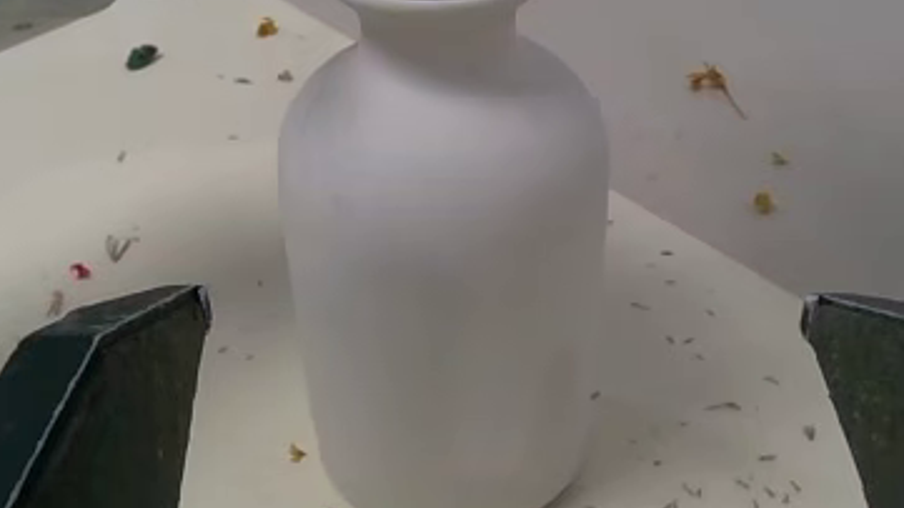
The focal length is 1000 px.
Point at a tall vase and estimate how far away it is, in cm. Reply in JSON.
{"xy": [446, 163], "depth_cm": 19.9}
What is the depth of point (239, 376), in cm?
29.9
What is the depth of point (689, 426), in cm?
28.8
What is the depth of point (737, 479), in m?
0.272
